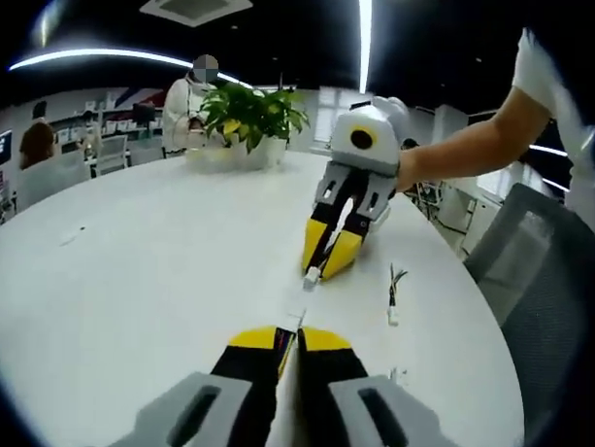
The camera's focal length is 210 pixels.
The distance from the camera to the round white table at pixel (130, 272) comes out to 156 mm.
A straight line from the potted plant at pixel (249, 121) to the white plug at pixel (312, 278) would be 549 mm long.
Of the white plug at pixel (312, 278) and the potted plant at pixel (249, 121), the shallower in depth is the white plug.
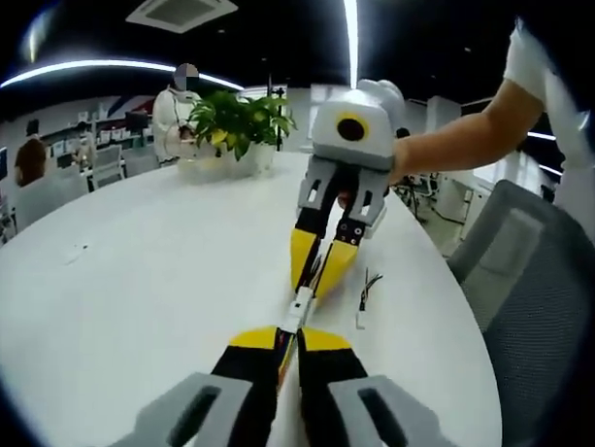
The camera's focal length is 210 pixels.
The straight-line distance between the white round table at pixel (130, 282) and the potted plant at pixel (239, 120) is 558 mm.
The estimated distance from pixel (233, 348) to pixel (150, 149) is 2906 mm.
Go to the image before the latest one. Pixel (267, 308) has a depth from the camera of 154 mm.
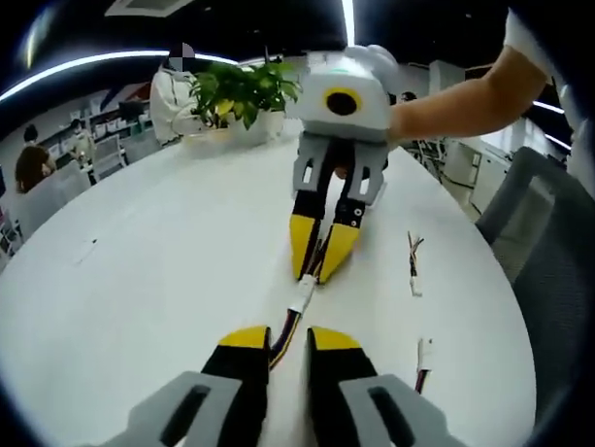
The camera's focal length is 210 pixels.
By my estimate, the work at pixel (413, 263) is 185 mm from the camera.
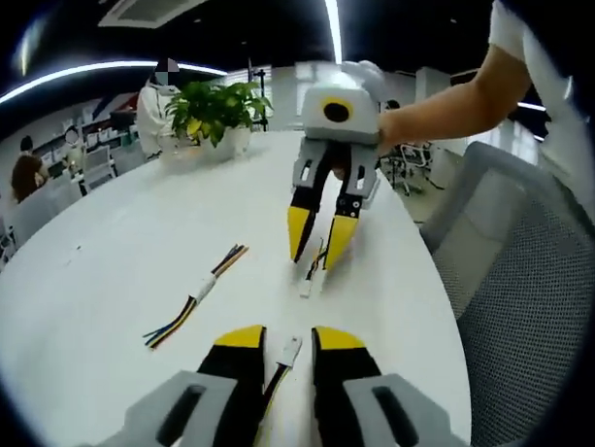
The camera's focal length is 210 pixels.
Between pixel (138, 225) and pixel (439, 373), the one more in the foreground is pixel (439, 373).
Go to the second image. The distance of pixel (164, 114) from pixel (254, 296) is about 1440 mm.
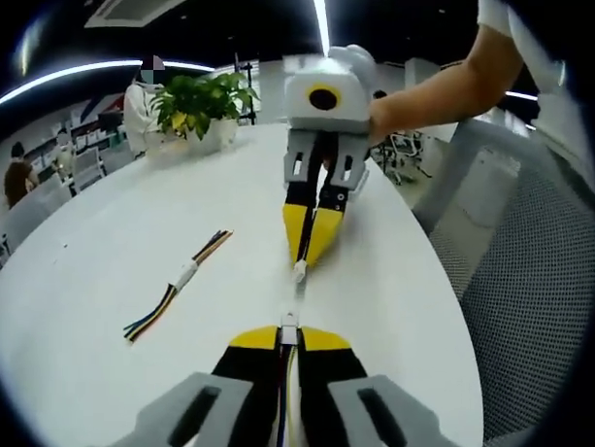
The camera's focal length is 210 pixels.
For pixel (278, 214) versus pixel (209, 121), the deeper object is pixel (209, 121).
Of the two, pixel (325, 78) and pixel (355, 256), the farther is pixel (355, 256).
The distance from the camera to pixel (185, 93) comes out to 484 mm.
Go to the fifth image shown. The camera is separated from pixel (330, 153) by 208 mm.
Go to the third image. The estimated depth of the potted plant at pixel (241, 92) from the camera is 504 mm.
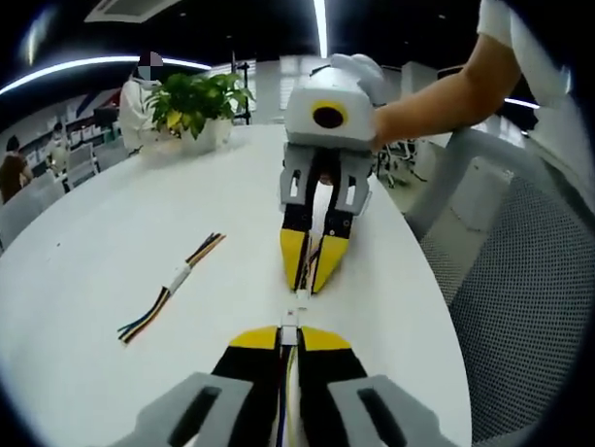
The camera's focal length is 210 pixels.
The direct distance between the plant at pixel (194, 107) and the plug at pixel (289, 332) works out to 671 mm.
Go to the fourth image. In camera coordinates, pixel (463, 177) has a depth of 226 mm.
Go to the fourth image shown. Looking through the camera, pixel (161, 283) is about 191 mm away.
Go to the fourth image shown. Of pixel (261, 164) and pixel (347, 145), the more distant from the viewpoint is pixel (261, 164).
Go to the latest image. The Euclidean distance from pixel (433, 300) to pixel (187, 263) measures 244 mm.
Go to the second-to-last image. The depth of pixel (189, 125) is 517 mm.
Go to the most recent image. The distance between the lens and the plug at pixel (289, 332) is 115 mm.
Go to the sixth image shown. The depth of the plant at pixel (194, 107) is 513 mm.
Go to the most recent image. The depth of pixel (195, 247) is 214 mm.
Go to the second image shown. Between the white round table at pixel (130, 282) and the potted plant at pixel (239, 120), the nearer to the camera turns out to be the white round table.
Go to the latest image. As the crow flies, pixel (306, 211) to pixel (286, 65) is 5466 mm.
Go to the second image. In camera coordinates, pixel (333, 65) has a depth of 3496 mm.
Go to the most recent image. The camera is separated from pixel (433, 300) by 152 mm.
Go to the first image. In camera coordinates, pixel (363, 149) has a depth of 192 mm.
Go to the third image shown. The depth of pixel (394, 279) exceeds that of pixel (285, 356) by 54 mm.
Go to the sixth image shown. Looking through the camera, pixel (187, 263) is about 183 mm away.
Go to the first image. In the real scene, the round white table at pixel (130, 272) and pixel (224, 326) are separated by 125 mm, point to point.
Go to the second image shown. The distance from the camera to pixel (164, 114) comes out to 1023 mm.
